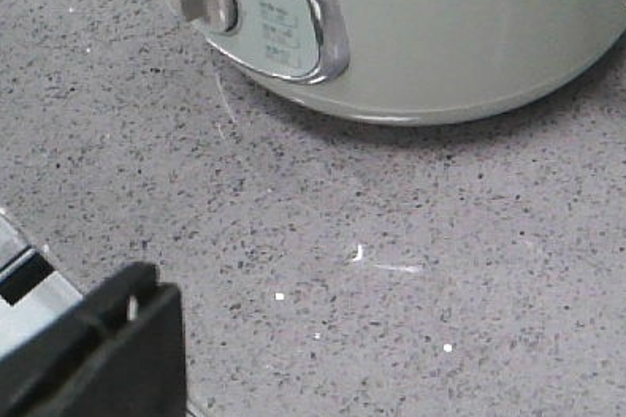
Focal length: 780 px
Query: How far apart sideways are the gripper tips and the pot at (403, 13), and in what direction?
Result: Looks like 8 millimetres left.
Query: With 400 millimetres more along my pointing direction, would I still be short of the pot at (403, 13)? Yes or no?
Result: No.
